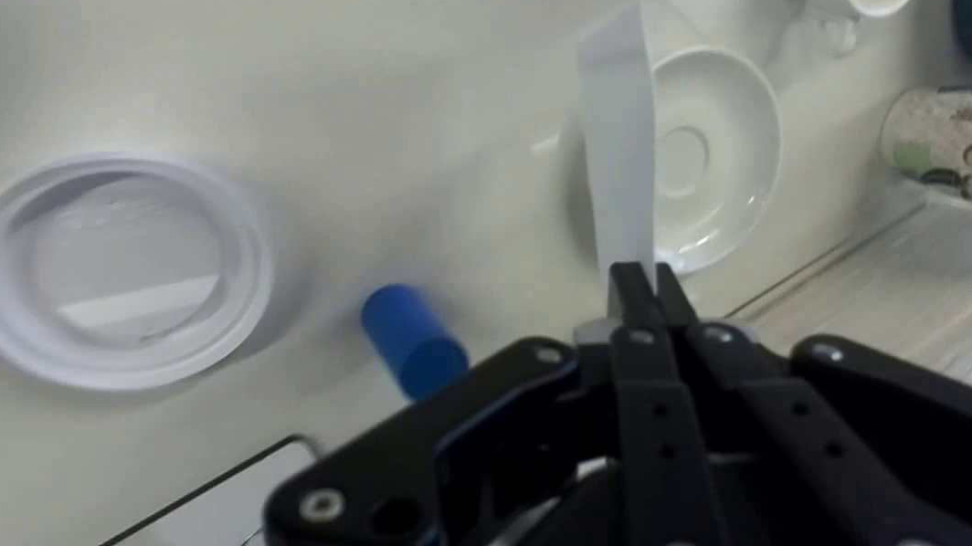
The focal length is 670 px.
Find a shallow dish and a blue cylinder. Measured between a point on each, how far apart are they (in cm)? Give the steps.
Shallow dish: pixel (126, 244), depth ~ 25.1 cm
Blue cylinder: pixel (411, 338), depth ~ 26.4 cm
Gap in the image plane ~ 11.1 cm
Depth gap = 26.4 - 25.1 = 1.3 cm
Straight-line distance = sqrt(gap in the image plane**2 + depth gap**2) = sqrt(11.1**2 + 1.3**2) = 11.2 cm
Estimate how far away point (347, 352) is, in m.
0.309
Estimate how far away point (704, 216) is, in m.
0.370
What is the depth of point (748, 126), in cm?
35.8
